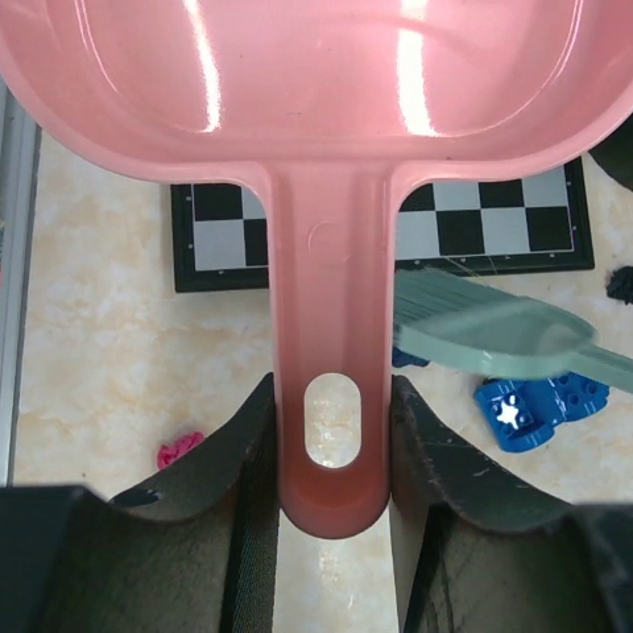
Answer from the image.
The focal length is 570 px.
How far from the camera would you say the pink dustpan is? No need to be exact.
14 cm.
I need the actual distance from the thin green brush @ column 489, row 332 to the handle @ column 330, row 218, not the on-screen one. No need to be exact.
13 cm.
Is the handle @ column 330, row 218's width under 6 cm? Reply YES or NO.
YES.
